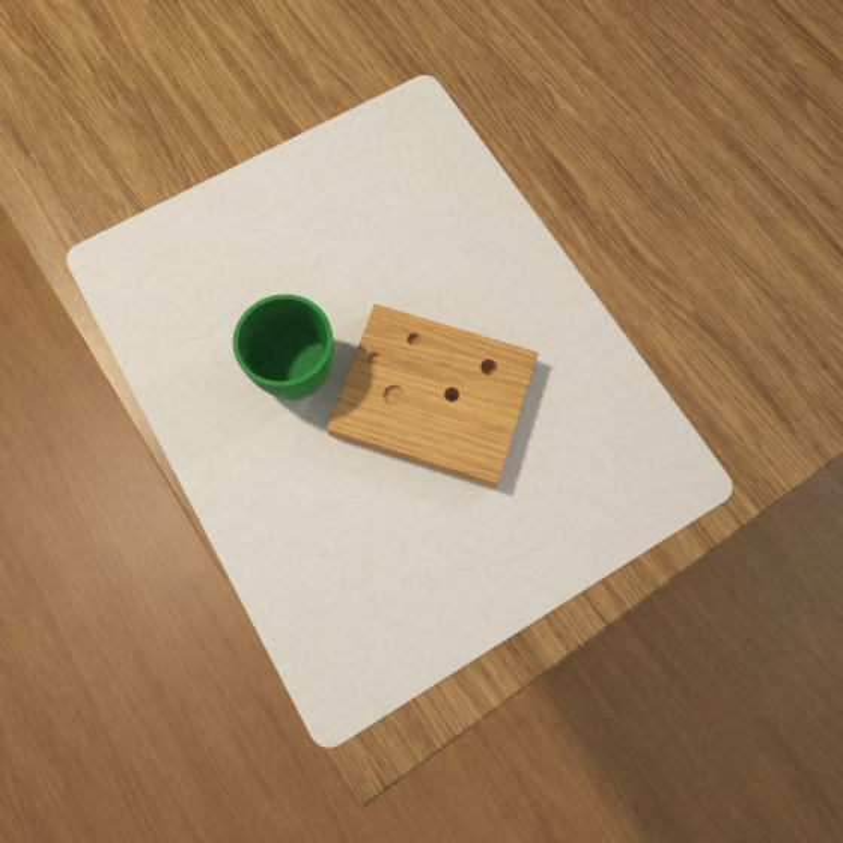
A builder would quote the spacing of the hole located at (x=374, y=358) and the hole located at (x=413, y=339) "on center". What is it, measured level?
approximately 31 millimetres
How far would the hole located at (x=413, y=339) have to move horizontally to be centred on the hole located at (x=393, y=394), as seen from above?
approximately 43 millimetres
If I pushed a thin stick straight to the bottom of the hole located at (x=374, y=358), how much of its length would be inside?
approximately 4 millimetres
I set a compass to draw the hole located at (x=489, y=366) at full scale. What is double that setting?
approximately 12 millimetres
